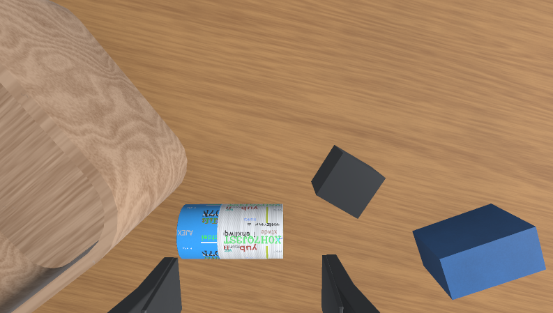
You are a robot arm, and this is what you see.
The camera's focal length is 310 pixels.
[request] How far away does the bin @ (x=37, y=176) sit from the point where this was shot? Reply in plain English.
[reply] The scene depth at the bin @ (x=37, y=176) is 20.1 cm.
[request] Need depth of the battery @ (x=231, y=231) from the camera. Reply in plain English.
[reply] Judging by eye, the battery @ (x=231, y=231) is 17.7 cm from the camera.
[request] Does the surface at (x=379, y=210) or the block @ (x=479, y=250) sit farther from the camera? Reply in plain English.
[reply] Comparing the surface at (x=379, y=210) with the block @ (x=479, y=250), the object at greater depth is the surface at (x=379, y=210).
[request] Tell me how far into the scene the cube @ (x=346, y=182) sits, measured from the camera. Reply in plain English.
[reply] The cube @ (x=346, y=182) is at a depth of 17.4 cm.
